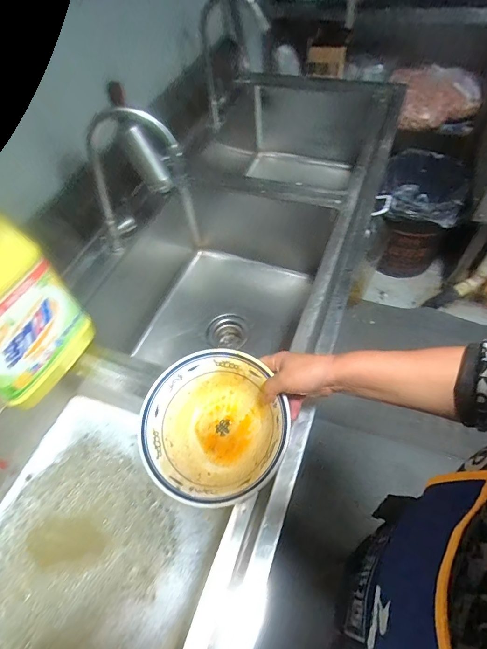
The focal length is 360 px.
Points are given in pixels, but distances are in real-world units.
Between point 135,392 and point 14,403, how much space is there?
176mm

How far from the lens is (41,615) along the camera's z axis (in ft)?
1.78

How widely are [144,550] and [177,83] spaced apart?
111.5cm

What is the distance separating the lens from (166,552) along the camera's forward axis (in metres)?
0.58

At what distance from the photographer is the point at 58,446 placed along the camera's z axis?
0.69m

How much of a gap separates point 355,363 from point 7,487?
64.1 centimetres

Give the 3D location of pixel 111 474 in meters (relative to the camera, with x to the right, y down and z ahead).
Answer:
(-0.242, 0.274, 0.665)

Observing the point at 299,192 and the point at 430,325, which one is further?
the point at 430,325

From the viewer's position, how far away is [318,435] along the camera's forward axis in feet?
4.38

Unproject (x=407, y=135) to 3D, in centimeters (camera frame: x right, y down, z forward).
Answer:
(63.2, -72.7, 140.0)

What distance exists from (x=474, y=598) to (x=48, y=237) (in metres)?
0.91

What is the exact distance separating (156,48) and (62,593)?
3.956 feet

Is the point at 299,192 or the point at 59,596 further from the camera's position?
the point at 299,192

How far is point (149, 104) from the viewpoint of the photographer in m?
1.07

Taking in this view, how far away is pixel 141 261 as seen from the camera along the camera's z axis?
0.94 m

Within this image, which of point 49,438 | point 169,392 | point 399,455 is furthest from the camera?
point 399,455

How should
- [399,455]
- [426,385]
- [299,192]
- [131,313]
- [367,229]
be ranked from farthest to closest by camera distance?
[367,229]
[399,455]
[131,313]
[299,192]
[426,385]

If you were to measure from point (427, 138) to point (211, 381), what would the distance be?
1.41 metres

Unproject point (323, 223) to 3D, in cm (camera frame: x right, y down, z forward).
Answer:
(18.4, -23.3, 83.7)

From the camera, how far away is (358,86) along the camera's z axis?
40.11 inches

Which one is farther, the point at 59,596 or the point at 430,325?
the point at 430,325

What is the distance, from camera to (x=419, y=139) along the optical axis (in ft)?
4.63

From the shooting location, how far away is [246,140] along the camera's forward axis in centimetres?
138.8
